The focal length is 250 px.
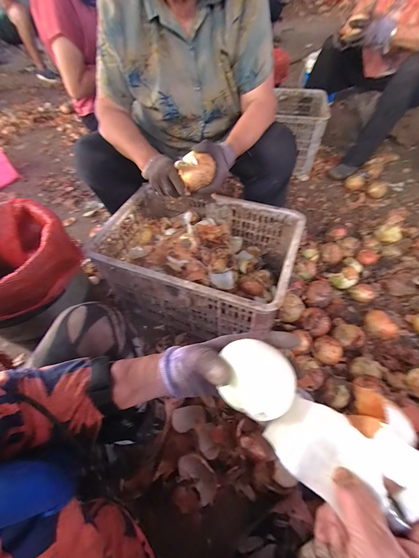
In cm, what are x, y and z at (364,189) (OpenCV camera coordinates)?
(72.9, -42.0, 116.2)

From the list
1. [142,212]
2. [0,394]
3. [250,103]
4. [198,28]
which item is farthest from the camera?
[142,212]

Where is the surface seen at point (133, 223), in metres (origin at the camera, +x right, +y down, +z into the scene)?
(-0.249, -0.184, 0.817)

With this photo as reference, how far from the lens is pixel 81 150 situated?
69.3 cm

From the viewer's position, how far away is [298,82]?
6.027 ft

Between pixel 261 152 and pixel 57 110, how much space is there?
1.838m

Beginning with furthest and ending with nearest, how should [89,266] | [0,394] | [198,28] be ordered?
[89,266] → [198,28] → [0,394]

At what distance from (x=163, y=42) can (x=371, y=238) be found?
0.896 m

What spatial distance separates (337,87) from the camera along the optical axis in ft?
4.397

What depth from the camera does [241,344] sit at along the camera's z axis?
0.897 feet

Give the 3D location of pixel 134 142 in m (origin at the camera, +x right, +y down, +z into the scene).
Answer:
(-0.203, -0.368, 0.668)

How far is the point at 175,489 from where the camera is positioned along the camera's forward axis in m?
0.579

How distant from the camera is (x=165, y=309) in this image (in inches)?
29.31

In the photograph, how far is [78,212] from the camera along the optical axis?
3.868 feet

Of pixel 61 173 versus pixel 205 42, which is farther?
pixel 61 173

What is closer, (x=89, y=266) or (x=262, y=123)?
(x=262, y=123)

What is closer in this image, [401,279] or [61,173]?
[401,279]

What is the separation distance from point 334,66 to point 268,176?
3.440 feet

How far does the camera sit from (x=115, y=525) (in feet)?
0.937

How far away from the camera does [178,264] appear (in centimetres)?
71.5

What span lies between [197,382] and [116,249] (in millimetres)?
596

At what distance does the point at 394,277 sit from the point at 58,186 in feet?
5.168

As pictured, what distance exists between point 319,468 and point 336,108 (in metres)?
2.299
